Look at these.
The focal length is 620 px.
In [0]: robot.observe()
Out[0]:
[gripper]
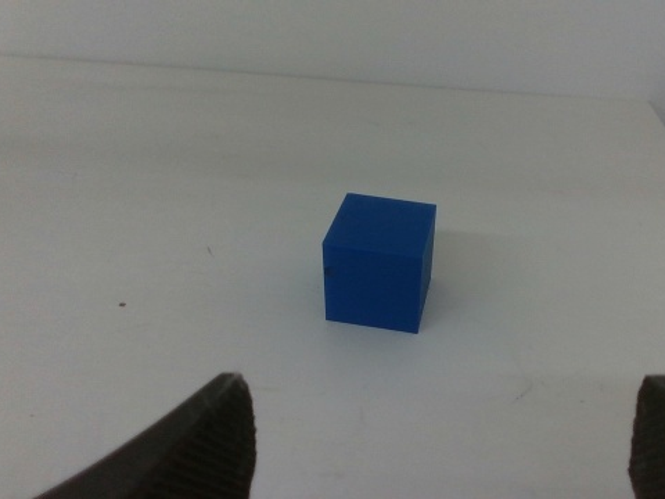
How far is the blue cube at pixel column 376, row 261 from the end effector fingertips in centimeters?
18.4

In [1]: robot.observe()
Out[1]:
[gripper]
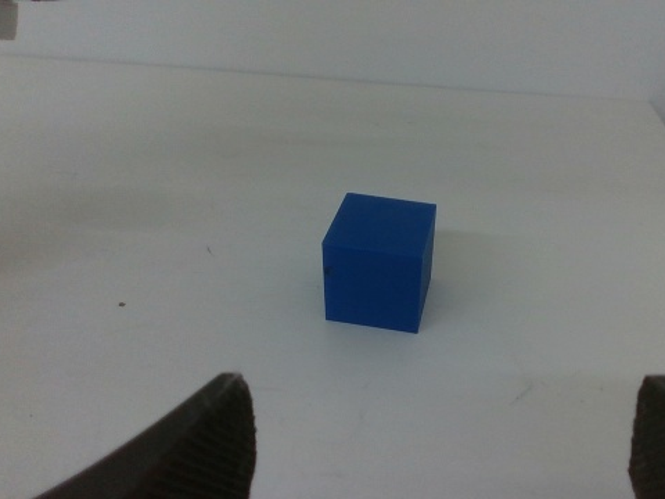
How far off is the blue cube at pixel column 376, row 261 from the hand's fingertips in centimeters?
18.5

